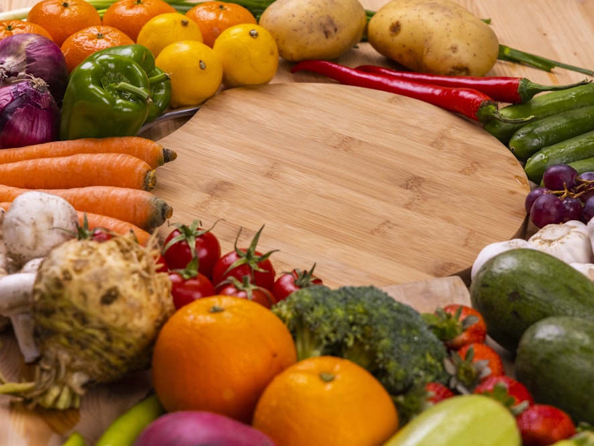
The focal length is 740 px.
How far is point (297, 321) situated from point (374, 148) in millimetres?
1291

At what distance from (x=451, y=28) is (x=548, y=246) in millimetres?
1296

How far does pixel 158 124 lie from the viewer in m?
2.83

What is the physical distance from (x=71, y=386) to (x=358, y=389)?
595 mm

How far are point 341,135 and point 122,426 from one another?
156cm

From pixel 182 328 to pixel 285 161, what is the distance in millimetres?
1266

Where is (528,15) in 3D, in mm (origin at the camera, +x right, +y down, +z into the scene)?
(1178, -1056, 3781)

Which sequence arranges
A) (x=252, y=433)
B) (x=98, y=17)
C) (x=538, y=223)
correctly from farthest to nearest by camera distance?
(x=98, y=17) → (x=538, y=223) → (x=252, y=433)

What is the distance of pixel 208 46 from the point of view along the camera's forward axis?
2.96 meters

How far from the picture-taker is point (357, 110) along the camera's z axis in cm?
287

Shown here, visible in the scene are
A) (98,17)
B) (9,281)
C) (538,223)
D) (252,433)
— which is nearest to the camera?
(252,433)

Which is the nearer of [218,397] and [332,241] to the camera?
[218,397]

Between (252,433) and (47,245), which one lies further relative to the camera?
(47,245)

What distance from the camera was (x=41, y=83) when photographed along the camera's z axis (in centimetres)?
245

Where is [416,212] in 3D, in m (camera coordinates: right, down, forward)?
(0.39, -0.03, 2.40)

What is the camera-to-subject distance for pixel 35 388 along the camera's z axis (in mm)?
1497

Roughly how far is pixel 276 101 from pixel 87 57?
73 centimetres

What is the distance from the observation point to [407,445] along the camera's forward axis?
1201mm

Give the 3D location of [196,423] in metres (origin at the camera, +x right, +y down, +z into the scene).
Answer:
(-0.16, 0.33, 1.20)

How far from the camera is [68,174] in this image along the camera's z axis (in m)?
2.31

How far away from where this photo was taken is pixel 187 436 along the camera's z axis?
1179 mm

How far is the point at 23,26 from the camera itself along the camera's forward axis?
279cm

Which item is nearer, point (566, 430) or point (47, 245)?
point (566, 430)
